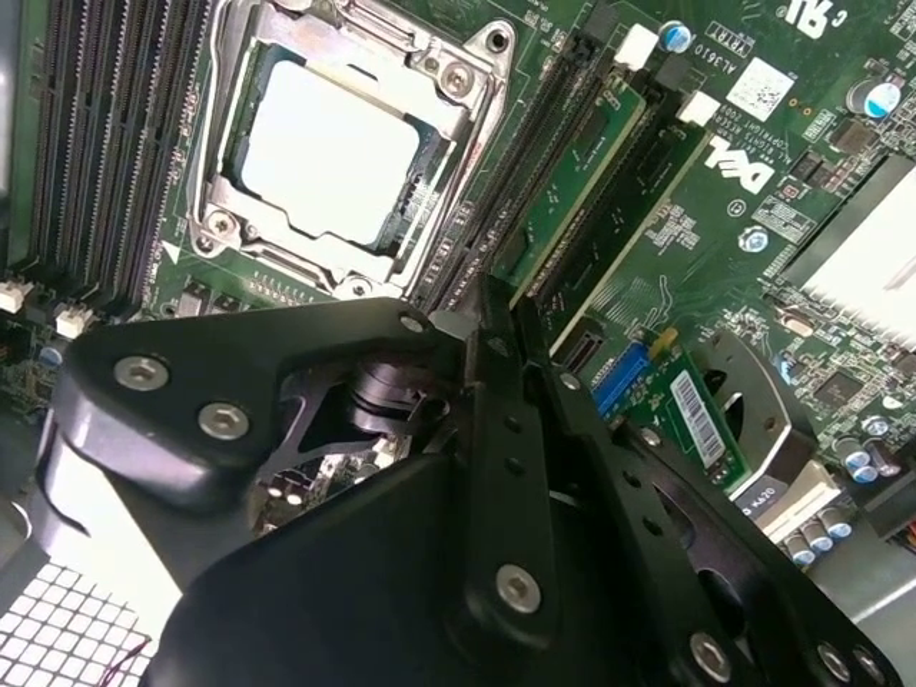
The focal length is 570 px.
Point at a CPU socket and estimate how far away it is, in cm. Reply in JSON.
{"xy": [351, 125], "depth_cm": 15.3}
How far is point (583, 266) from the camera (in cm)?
16.1
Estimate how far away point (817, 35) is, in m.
0.139
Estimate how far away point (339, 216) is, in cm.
16.8
